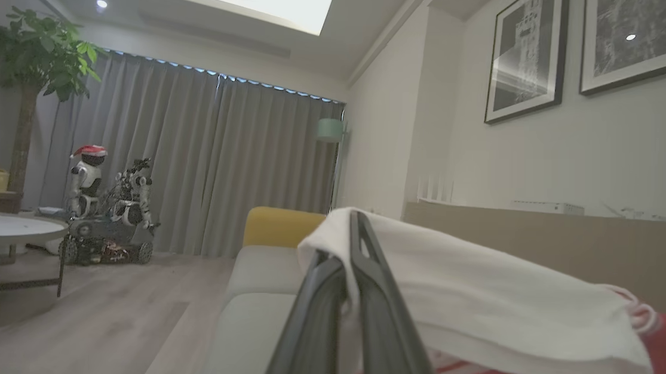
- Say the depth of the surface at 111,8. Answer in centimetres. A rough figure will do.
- 288 cm
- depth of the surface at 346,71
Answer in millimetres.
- 3462 mm
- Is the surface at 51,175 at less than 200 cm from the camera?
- no
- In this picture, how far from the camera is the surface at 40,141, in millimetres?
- 2784 mm
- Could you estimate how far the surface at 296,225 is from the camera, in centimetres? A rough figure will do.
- 263 cm
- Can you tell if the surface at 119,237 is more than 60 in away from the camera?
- yes
